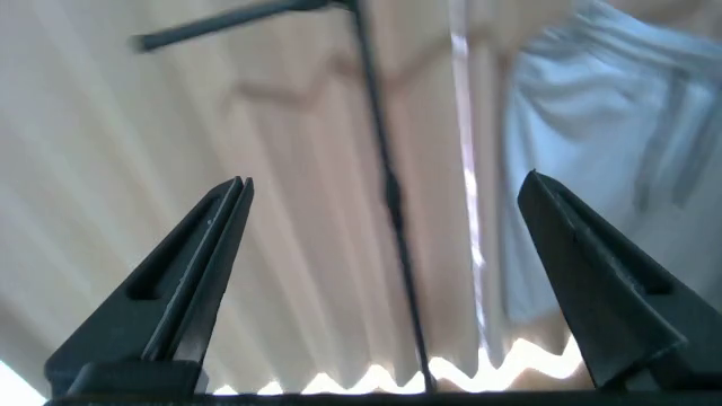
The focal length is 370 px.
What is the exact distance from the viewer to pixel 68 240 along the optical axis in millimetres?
928

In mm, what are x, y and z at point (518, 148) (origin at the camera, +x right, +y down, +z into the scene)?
(310, -104, 710)

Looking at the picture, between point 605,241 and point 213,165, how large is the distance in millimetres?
797

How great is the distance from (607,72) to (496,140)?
8.77 inches

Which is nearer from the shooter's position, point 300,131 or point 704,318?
point 704,318

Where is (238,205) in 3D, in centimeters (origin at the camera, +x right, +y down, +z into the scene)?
(-4.6, 0.1, 14.6)

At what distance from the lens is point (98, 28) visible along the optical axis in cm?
64.7

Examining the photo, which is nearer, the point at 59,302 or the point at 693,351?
the point at 693,351

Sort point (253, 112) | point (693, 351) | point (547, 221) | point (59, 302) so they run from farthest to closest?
1. point (59, 302)
2. point (253, 112)
3. point (547, 221)
4. point (693, 351)

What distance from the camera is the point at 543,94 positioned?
1.993 ft

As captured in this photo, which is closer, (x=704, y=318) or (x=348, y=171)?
(x=704, y=318)

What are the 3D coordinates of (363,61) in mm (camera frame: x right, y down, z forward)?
(9, -184, 484)

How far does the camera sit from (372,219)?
0.83 m

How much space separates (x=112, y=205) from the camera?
2.808 feet

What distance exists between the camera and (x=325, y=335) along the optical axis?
41.88 inches

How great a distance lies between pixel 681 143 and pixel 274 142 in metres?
0.63

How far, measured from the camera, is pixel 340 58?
2.109 feet

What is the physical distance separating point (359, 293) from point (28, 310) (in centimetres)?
95.3

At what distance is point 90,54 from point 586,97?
33.05 inches

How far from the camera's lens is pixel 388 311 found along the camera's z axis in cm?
100.1

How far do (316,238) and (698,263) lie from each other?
67.5 centimetres

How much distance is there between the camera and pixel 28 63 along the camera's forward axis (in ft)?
2.25

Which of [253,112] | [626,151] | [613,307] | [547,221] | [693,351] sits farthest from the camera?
[253,112]
